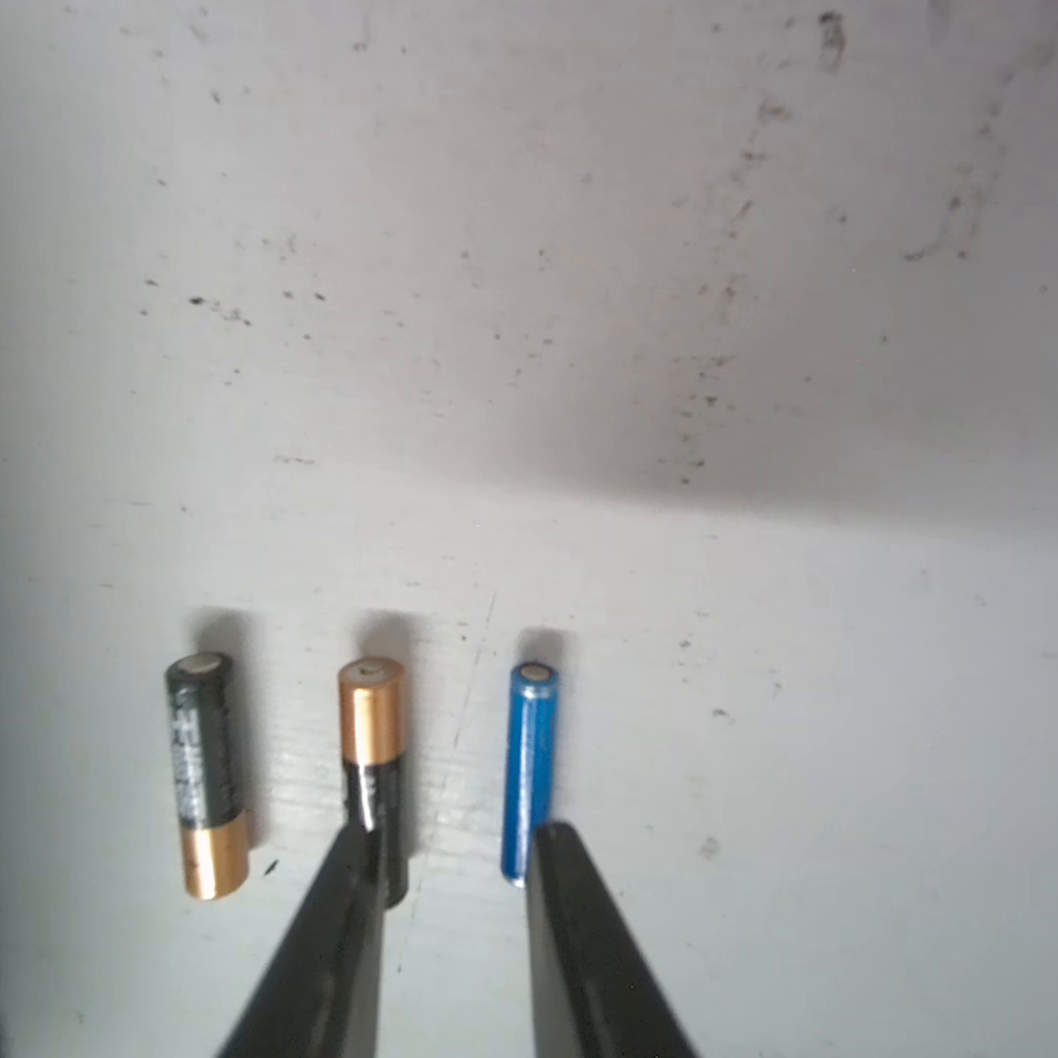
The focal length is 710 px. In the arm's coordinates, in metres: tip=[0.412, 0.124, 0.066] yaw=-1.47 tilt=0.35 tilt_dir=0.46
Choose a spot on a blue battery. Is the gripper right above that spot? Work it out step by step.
Blue battery: pixel (532, 685)
Going straight down, the gripper lands at: (477, 675)
Gap right in the image ≈ 0.011 m
Gap up in the image ≈ 0.003 m
Image right, in the arm's axes = (cos(yaw), sin(yaw)) = (cos(-1.47), sin(-1.47)) = (0.101, -0.995)
Image up, in the arm's axes = (-sin(yaw), cos(yaw)) = (0.995, 0.101)
Move = gap right · image right + gap up · image up = 0.011 · (0.101, -0.995) + 0.003 · (0.995, 0.101) = (0.004, -0.011) m
Target = tip + move = (0.412, 0.124) + (0.004, -0.011) = (0.416, 0.113) m
Length of the move = √(0.004² + (-0.011)²) = 0.012 m
Lined up (within 0.02 m)? 0.012 < 0.02, so yes
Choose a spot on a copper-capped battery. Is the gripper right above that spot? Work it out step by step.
Copper-capped battery: pixel (197, 677)
Going straight down, the gripper lands at: (477, 675)
Gap right in the image ≈ -0.058 m
Gap up in the image ≈ 0.001 m
Image right, in the arm's axes = (cos(yaw), sin(yaw)) = (cos(-1.47), sin(-1.47)) = (0.101, -0.995)
Image up, in the arm's axes = (-sin(yaw), cos(yaw)) = (0.995, 0.101)
Move = gap right · image right + gap up · image up = -0.058 · (0.101, -0.995) + 0.001 · (0.995, 0.101) = (-0.005, 0.058) m
Target = tip + move = (0.412, 0.124) + (-0.005, 0.058) = (0.407, 0.182) m
Length of the move = √((-0.005)² + 0.058²) = 0.058 m
Lined up (within 0.02 m)? 0.058 ≥ 0.02, so no
